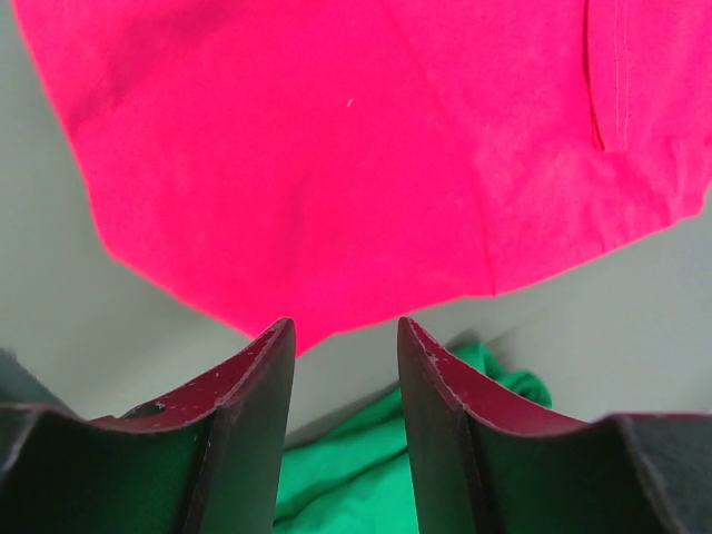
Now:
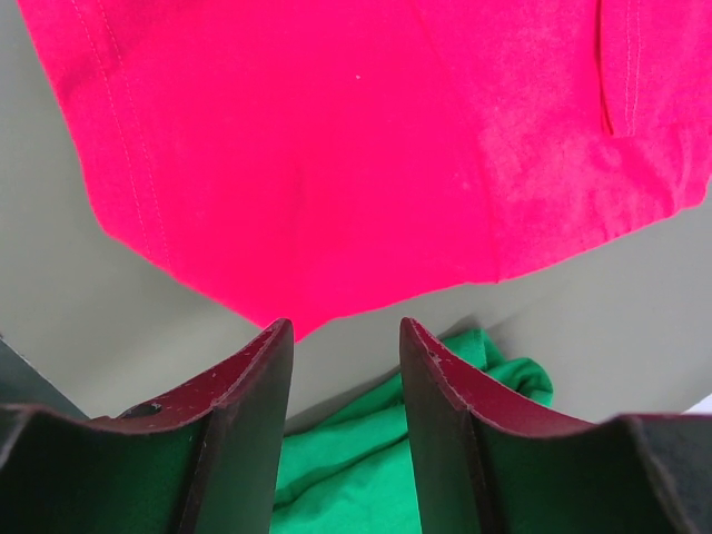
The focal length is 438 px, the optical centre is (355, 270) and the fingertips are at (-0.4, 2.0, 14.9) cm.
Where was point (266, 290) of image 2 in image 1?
[264, 306]
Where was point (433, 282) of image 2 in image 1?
[430, 296]
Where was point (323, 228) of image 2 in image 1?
[319, 246]
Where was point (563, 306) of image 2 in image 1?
[563, 318]
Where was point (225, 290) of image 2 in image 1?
[225, 307]
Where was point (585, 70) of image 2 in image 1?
[575, 88]
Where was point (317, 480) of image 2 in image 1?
[319, 493]
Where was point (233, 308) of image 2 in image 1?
[232, 325]
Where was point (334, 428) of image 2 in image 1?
[335, 442]
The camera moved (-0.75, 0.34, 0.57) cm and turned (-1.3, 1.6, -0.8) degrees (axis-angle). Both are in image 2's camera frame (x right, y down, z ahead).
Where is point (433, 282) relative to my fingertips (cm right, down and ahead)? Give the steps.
Match in image 1: (430, 296)
Lens distortion: small
With the camera's turn undone = (430, 296) rotated by (1.3, -1.6, 0.8) degrees = (417, 287)
Shift in x = 417 - 433 = -16 px
Pixels from centre = 417 - 355 = 62 px
Depth = (focal length * move right - pixels from centre * move ahead) / shift = (438 * (-0.75) - 62 * 0.57) / (-16) = (-328.5 - 35.34) / (-16) = -363.84 / (-16) = 22.7 cm
Right of the camera = (x - centre x) * depth / focal length = (433 - 355) * 22.7 / 438 = 4.0 cm
Down from the camera = (y - centre y) * depth / focal length = (282 - 270) * 22.7 / 438 = 0.6 cm
From the fingertips = (right, down, depth) - fingertips = (4.0, 0.6, 22.7) - (-0.4, 2.0, 14.9) = (4.4, -1.4, 7.8) cm
Between the fingers? no
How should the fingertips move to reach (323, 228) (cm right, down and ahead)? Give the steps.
Match in image 1: (319, 246)
Lens distortion: small
With the camera's turn undone = (319, 246) rotated by (1.3, -1.6, 0.8) degrees = (307, 235)
Shift in x = 307 - 323 = -16 px
Pixels from centre = 307 - 355 = -48 px
Depth = (focal length * move right - pixels from centre * move ahead) / shift = (438 * (-0.75) - (-48) * 0.57) / (-16) = (-328.5 - (-27.36)) / (-16) = -301.14 / (-16) = 18.8 cm
Right of the camera = (x - centre x) * depth / focal length = (323 - 355) * 18.8 / 438 = -1.4 cm
Down from the camera = (y - centre y) * depth / focal length = (228 - 270) * 18.8 / 438 = -1.8 cm
From the fingertips = (right, down, depth) - fingertips = (-1.4, -1.8, 18.8) - (-0.4, 2.0, 14.9) = (-1.0, -3.8, 3.9) cm
Between the fingers? no
